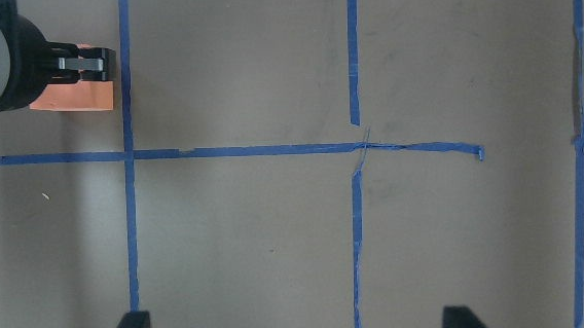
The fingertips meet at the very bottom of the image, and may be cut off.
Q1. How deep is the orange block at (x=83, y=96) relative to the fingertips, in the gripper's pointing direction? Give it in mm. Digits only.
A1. 298

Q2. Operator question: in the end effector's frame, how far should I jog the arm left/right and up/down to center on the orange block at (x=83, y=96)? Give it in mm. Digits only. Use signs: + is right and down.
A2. (-179, -76)

